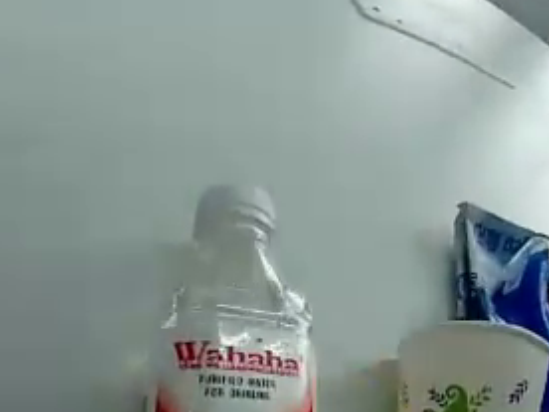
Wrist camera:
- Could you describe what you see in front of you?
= I see a clear bottle with a red-lettered label, a pale cup with a green leafy pattern and a blue packet against a plain whitish surface.
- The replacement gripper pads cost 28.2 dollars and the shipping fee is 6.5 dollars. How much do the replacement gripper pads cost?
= 28.2 dollars
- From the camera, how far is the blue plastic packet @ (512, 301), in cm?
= 21.1
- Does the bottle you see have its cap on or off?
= The cap is on.
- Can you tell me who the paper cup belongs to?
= No, I can't tell from the photo.
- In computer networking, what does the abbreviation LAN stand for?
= Local area network
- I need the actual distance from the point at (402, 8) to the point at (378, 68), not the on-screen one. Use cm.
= 24.9
